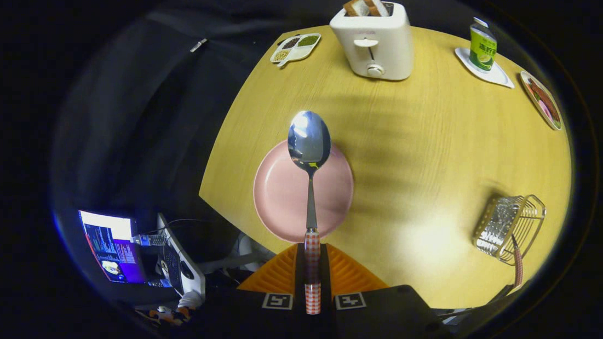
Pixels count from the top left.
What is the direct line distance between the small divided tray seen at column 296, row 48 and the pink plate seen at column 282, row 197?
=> 489 millimetres.
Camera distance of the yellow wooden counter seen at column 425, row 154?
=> 228 millimetres.
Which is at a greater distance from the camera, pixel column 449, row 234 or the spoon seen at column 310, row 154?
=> Pixel column 449, row 234.
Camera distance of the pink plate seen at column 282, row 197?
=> 340 millimetres.
